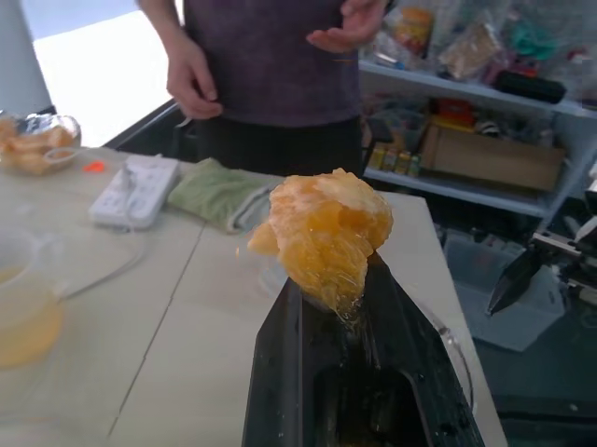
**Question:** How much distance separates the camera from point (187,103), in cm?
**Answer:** Somewhere near 57.7 cm.

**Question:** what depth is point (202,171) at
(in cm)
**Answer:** 62.3 cm or so.

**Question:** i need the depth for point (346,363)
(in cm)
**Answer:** It's about 6.4 cm away.

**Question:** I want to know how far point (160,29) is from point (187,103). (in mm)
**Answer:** I get 134 mm.

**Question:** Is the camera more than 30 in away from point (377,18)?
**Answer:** No

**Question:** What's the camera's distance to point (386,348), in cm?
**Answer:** Estimated at 6.2 cm.

